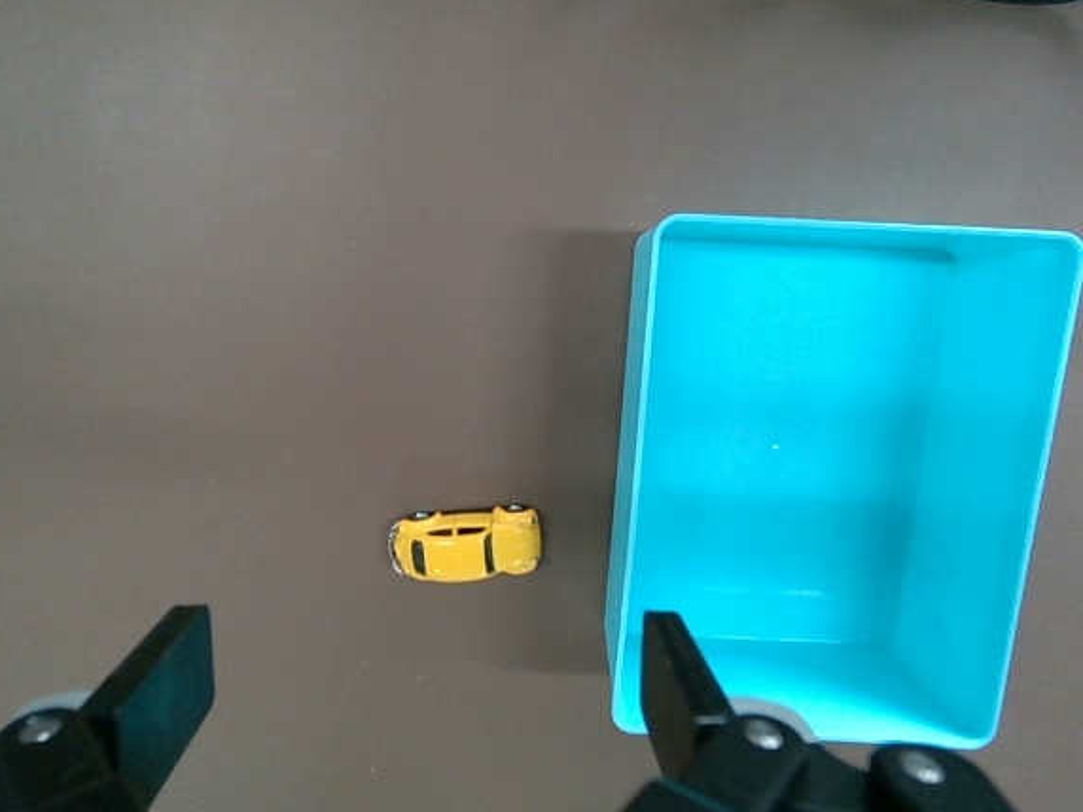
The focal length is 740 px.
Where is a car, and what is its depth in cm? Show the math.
Position in the image: (466, 544)
Opposite edges: (391, 552), (542, 539)
Span in the image = √((542 - 391)² + (552 - 539)²) = 152 px
True span ≈ 10.8 cm
Depth = focal length · true span / span in the image = 740 · 10.8 / 152 = 52.6 cm
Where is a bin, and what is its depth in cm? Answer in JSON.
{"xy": [629, 472], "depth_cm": 44.0}
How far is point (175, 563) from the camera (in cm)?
54.7
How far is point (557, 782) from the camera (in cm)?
57.7
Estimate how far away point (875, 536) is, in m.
0.532
